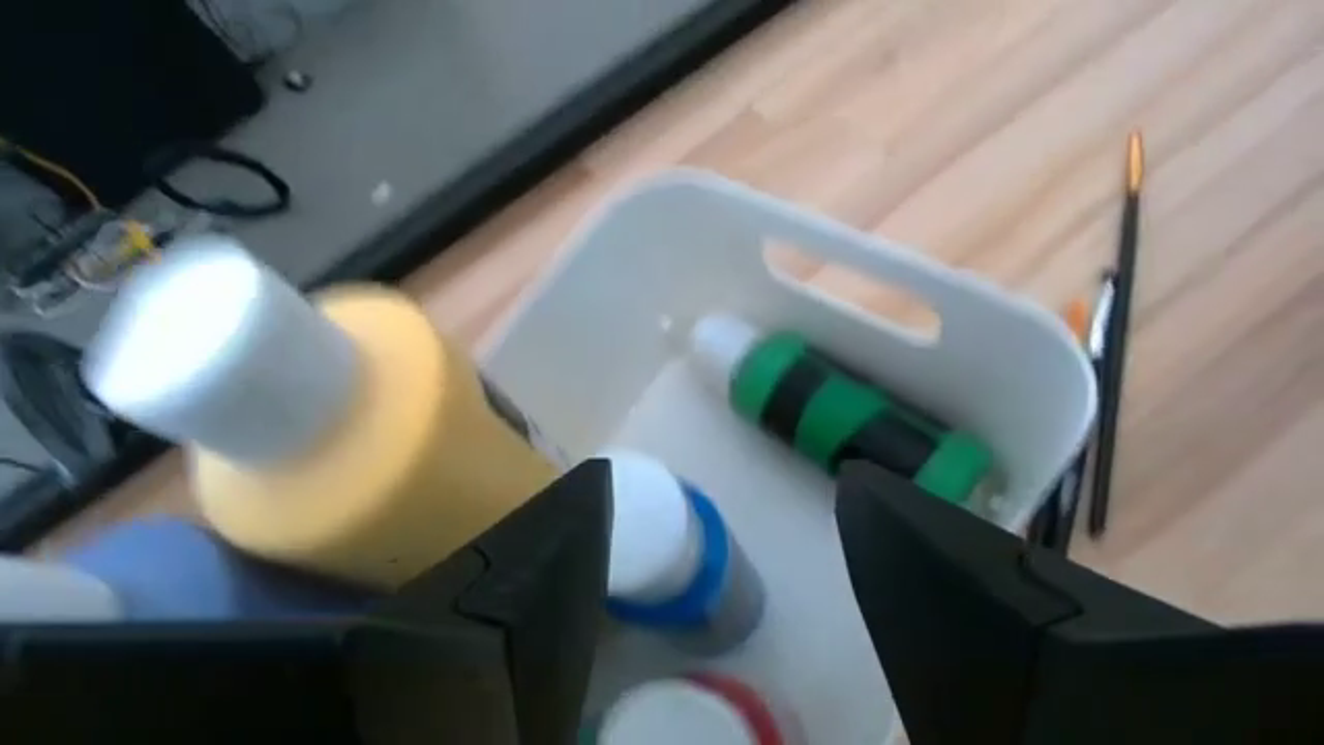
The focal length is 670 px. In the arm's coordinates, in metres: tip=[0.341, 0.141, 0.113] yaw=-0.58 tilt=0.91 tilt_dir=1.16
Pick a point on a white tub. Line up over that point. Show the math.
White tub: at (936, 278)
Spot straight below the gripper: (782, 632)
Offset right in the picture ≈ 0.050 m
Offset up in the picture ≈ 0.066 m
Picture right, in the arm's axes = (cos(yaw), sin(yaw)) = (cos(-0.58), sin(-0.58)) = (0.836, -0.548)
Picture up, in the arm's axes = (-sin(yaw), cos(yaw)) = (0.548, 0.836)
Move = offset right × picture right + offset up × picture up = 0.050 × (0.836, -0.548) + 0.066 × (0.548, 0.836) = (0.078, 0.028) m
Goal = tip + move = (0.341, 0.141) + (0.078, 0.028) = (0.419, 0.169) m
Length of the move = √(0.078² + 0.028²) = 0.083 m
Lined up before moving (within 0.02 m)? 0.083 ≥ 0.02, so no
